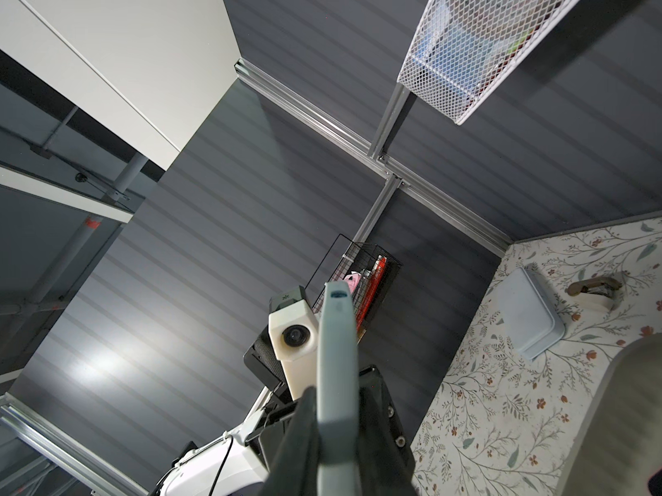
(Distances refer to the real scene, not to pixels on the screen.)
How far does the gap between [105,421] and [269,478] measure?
91.8 centimetres

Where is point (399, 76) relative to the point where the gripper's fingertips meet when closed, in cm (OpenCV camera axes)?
(8.8, -26.1, 26.5)

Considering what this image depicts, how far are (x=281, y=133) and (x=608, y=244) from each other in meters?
0.781

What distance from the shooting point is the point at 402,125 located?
651 millimetres

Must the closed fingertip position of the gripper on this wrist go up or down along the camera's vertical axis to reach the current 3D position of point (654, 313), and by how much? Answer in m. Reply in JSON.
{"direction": "down", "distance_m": 0.033}

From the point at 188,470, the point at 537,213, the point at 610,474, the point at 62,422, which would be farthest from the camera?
the point at 62,422

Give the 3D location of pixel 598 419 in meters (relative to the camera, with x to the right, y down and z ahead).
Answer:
(0.305, 0.182, 0.310)

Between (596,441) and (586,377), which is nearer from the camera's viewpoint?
(596,441)

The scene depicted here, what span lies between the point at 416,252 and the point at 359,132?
0.360 meters

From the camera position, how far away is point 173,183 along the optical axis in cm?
78.5

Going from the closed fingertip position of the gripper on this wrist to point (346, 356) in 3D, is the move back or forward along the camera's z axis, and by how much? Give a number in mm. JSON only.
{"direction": "back", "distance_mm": 18}

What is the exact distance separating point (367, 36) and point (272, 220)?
46.2 cm

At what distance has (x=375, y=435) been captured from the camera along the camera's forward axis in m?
0.073

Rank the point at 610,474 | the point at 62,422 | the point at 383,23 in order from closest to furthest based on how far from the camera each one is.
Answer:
the point at 610,474 → the point at 383,23 → the point at 62,422

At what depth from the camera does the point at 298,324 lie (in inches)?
7.75

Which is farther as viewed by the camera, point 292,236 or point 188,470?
point 292,236

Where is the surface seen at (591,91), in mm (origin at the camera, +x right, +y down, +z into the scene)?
(352, -197, 360)

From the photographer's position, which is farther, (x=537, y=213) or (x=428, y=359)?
(x=428, y=359)

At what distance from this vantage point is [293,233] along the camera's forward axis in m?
0.780

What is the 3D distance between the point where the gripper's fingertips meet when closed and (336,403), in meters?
0.023

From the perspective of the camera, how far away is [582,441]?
308 millimetres

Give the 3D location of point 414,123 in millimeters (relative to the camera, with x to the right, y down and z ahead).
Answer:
(191, -265, 624)

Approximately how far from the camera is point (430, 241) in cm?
81.6

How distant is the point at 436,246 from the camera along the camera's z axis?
2.671 feet

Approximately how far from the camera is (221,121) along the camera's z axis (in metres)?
0.809

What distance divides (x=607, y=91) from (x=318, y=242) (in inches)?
24.09

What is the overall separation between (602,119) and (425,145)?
1.085ft
